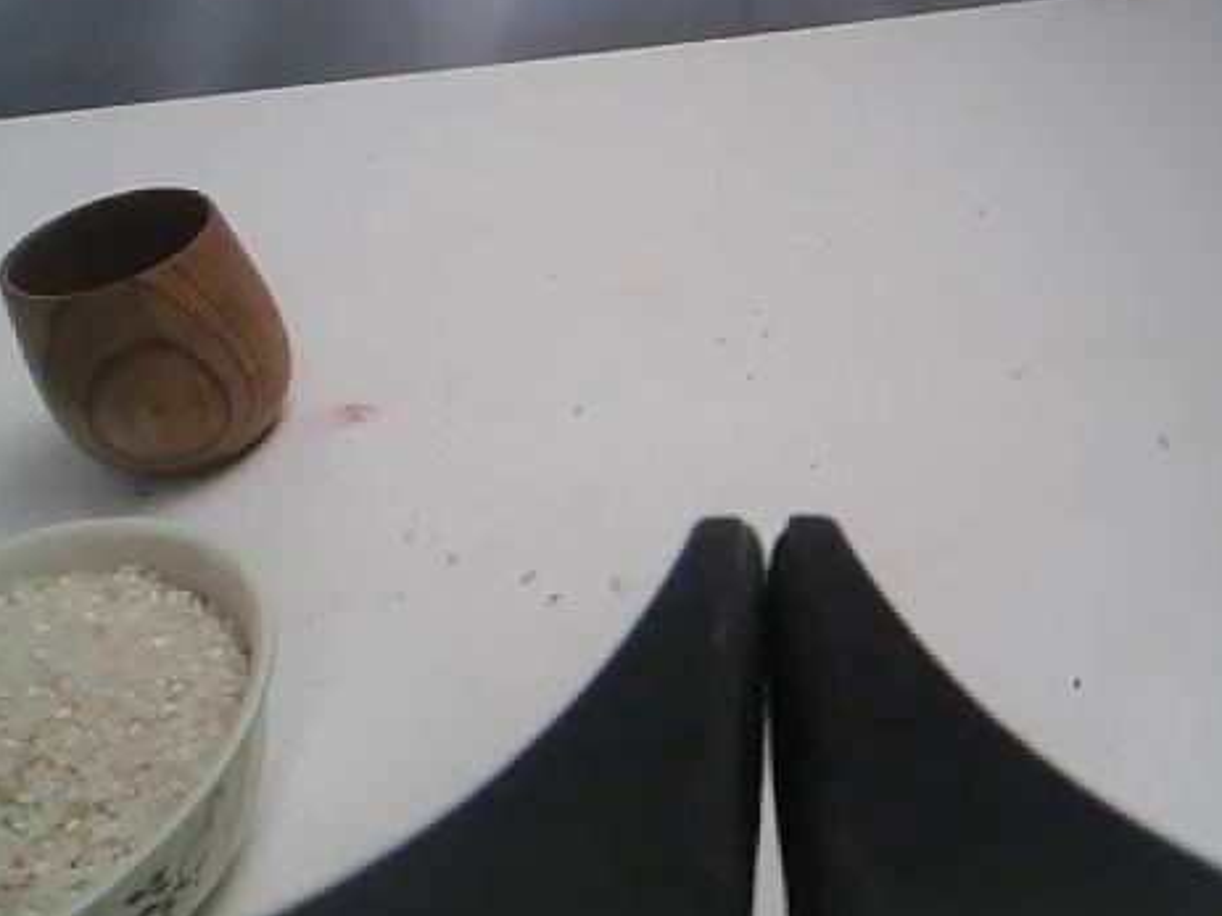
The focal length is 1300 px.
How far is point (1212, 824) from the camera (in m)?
0.287
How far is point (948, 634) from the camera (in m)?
0.340
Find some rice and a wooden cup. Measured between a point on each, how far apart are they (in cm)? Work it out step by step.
Rice: pixel (69, 703), depth ≈ 29.9 cm
Wooden cup: pixel (141, 307), depth ≈ 38.3 cm
Offset across the image ≈ 9.4 cm
Depth offset = 38.3 − 29.9 = 8.4 cm
Distance = √(offset across the image² + depth offset²) = √(9.4² + 8.4²) = 12.6 cm
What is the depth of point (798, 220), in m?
0.525
